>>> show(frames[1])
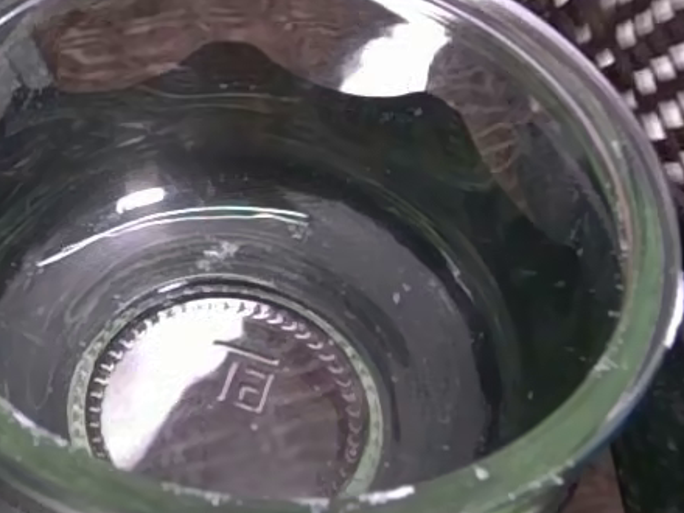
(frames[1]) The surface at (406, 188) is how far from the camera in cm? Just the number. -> 12.9
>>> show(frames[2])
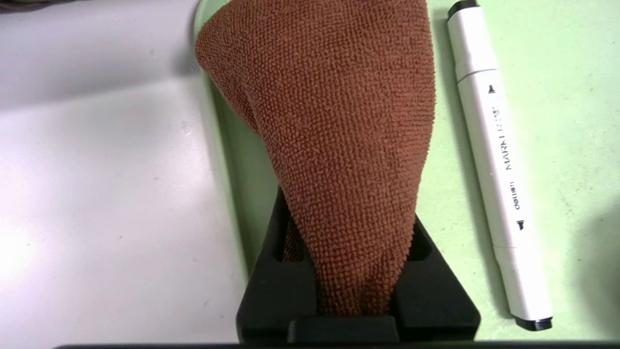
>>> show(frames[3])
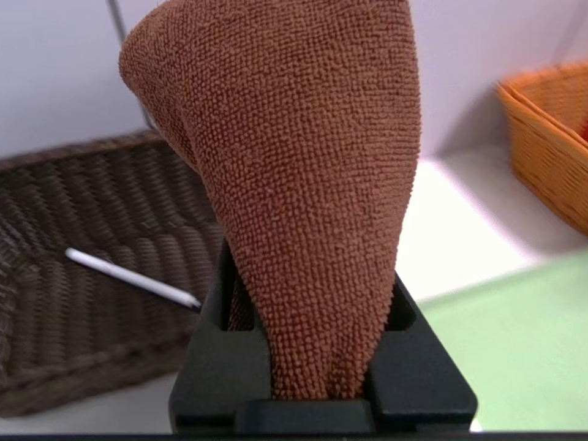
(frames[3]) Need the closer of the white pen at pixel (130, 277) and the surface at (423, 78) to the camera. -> white pen at pixel (130, 277)
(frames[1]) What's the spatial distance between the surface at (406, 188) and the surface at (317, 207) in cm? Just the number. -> 1.2
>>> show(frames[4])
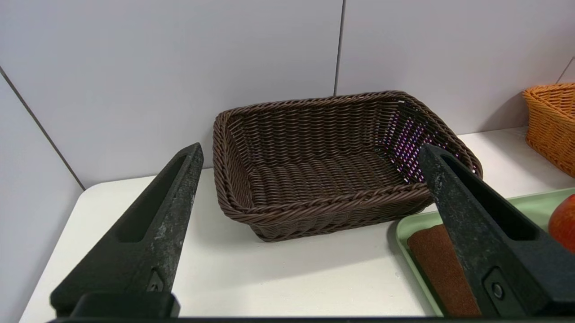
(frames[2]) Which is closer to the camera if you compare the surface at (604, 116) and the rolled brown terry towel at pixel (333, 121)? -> rolled brown terry towel at pixel (333, 121)
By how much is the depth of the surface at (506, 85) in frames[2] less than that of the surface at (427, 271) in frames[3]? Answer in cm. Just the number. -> 19.5
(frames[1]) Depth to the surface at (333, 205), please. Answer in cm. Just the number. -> 13.3
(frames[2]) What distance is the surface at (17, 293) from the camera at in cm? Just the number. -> 13.7
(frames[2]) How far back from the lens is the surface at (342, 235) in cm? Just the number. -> 7.6
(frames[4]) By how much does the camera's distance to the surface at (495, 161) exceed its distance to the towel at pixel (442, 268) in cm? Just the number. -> 19.0
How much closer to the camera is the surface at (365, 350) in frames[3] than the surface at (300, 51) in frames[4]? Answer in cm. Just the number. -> 30.5
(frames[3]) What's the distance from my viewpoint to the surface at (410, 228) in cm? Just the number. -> 38.9
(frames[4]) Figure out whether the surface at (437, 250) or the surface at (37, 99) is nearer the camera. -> surface at (437, 250)
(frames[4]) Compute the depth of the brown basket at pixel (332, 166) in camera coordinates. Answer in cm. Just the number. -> 46.0
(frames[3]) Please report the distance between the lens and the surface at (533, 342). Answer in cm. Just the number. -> 30.3
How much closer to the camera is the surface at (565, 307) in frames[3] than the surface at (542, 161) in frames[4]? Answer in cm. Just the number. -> 15.8
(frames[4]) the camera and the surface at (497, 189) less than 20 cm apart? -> No.
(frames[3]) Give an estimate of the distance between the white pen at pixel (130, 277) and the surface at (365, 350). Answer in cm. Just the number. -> 28.8
